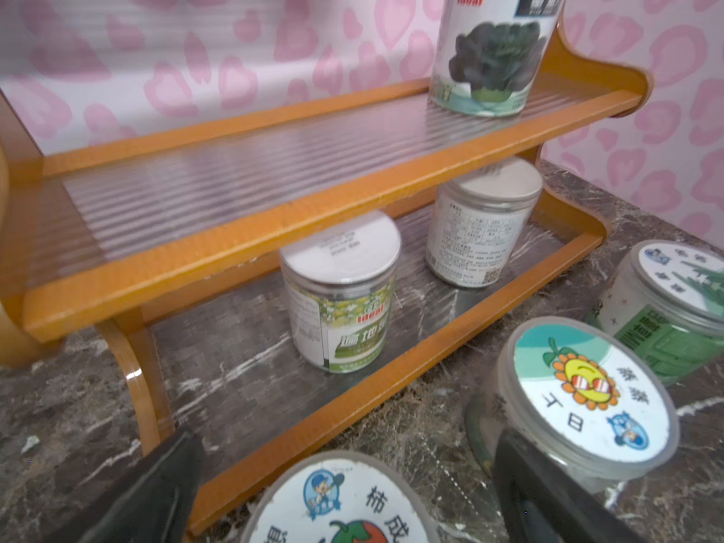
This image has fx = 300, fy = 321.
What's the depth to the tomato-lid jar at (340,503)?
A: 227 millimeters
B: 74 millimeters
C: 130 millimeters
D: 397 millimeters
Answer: C: 130 millimeters
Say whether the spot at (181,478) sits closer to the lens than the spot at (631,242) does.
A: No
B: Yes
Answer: B: Yes
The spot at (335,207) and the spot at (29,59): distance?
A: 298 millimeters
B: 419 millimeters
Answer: B: 419 millimeters
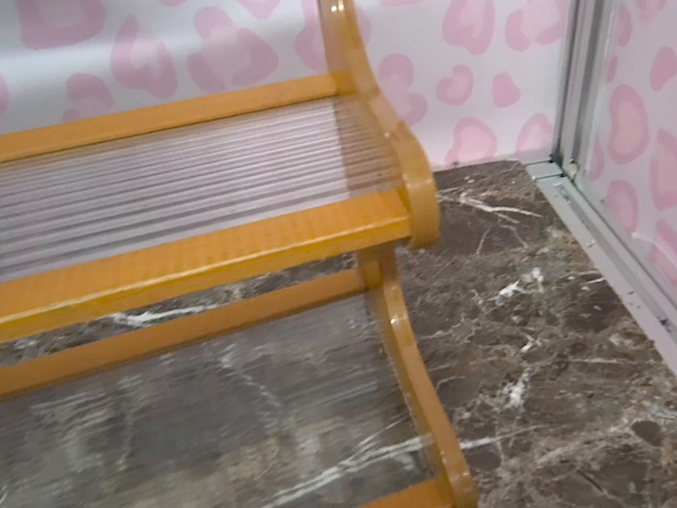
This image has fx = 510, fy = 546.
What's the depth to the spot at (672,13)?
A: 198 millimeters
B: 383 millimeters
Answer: B: 383 millimeters
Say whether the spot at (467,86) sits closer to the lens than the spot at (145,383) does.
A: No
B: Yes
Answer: A: No
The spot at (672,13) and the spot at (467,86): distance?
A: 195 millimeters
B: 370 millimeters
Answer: A: 195 millimeters
